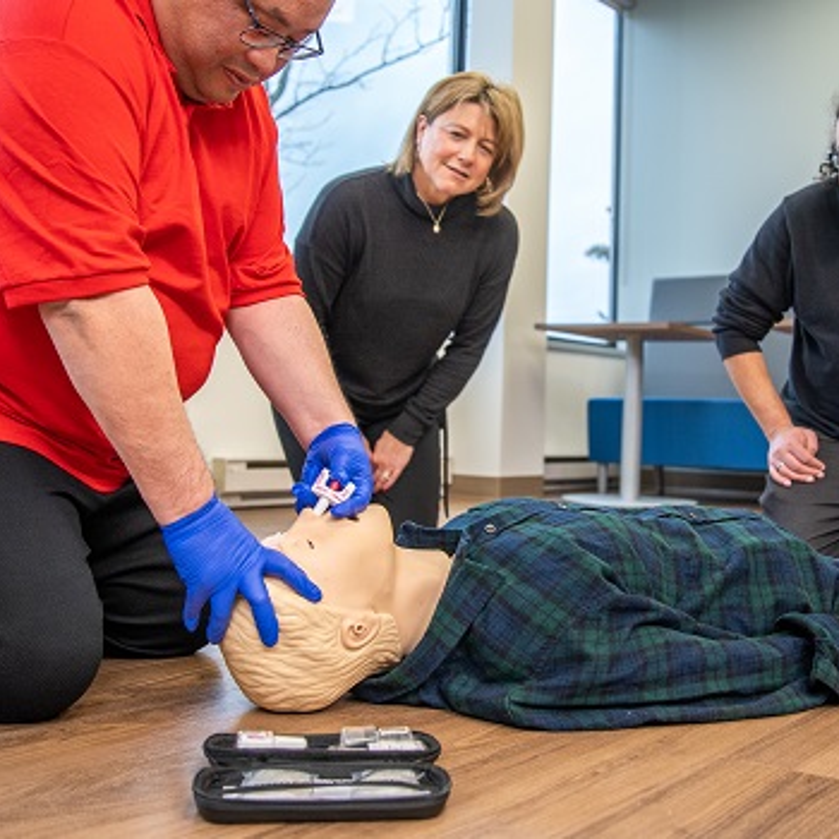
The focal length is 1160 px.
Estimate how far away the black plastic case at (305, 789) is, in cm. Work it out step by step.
Endpoints: (192, 796), (451, 789)
Real size ~ 20.7 cm
Size in the image = sqrt((451 - 192)**2 + (796 - 789)**2) = 259 px
Distance = focal length * real size / size in the image = 1160 * 20.7 / 259 = 92.7 cm
